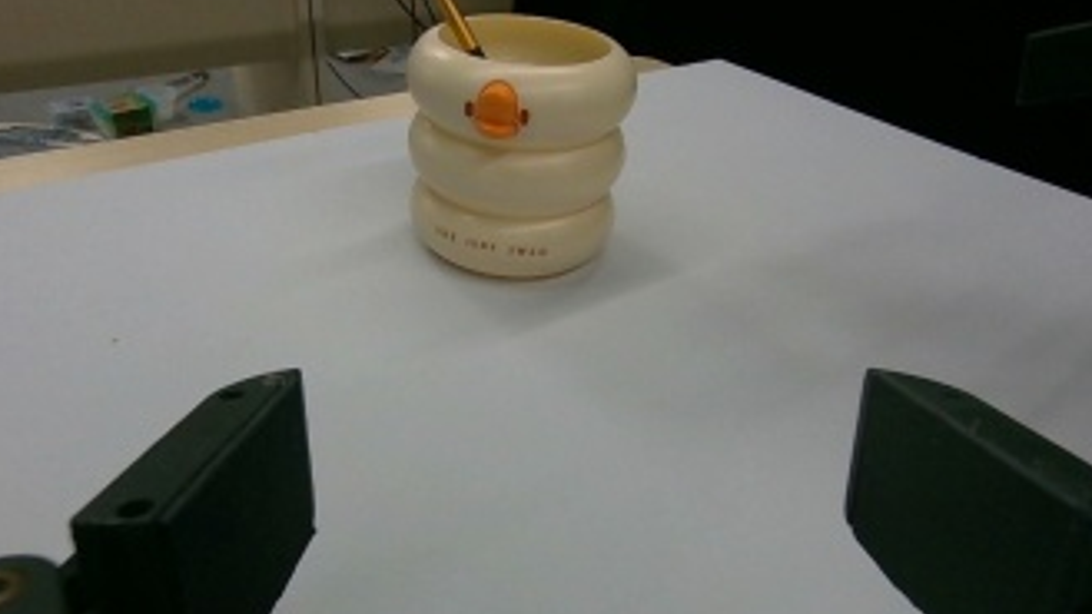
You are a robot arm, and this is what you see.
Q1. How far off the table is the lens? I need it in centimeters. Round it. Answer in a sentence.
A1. It's 19 centimeters up.

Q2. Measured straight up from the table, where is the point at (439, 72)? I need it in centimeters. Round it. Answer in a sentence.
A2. It's 9 centimeters up.

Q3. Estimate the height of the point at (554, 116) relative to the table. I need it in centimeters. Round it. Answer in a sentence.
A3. It's 8 centimeters up.

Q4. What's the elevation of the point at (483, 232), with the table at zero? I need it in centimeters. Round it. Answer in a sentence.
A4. It's 3 centimeters up.

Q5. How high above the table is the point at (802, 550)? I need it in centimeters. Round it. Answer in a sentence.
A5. It's 0 centimeters up.

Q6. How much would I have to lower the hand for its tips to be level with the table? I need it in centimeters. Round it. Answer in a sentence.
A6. The drop is 11 centimeters.

